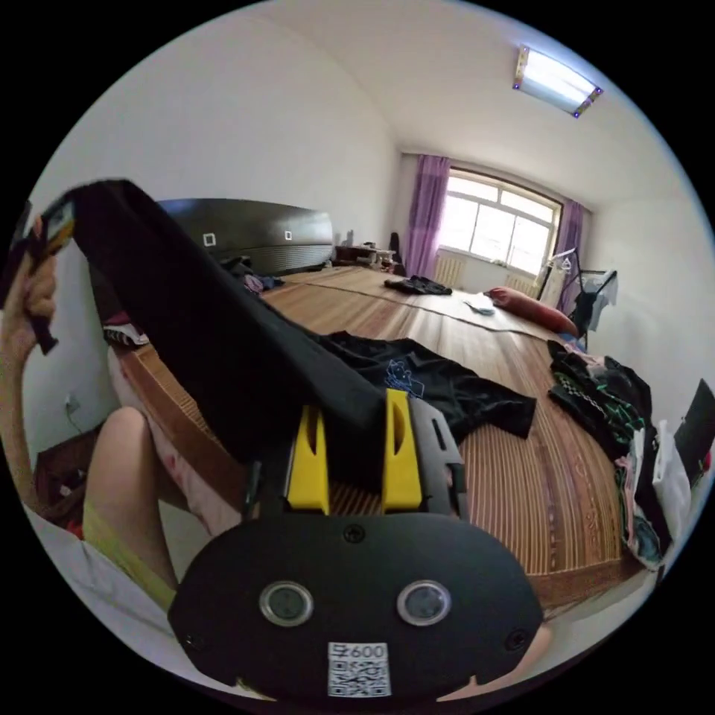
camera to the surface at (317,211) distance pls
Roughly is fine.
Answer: It's 206 cm away.
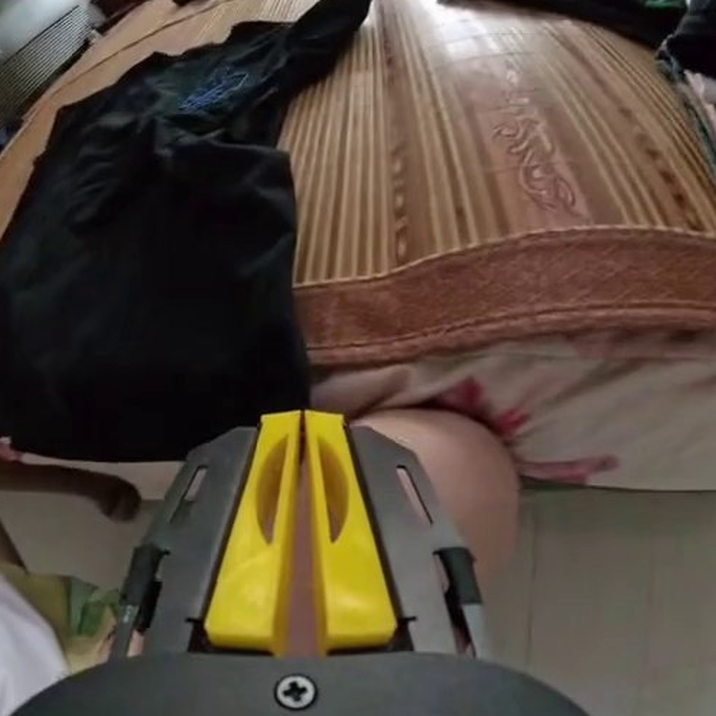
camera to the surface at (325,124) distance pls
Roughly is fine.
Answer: It's 44 cm away.
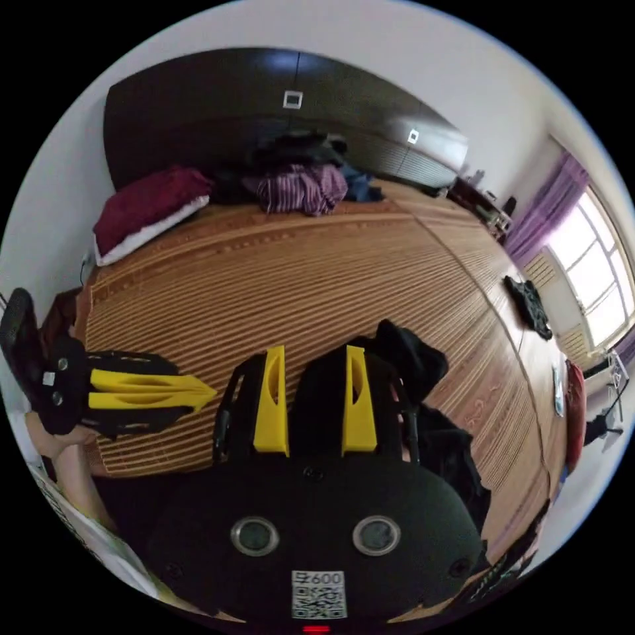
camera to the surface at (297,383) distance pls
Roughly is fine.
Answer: It's 30 cm away.
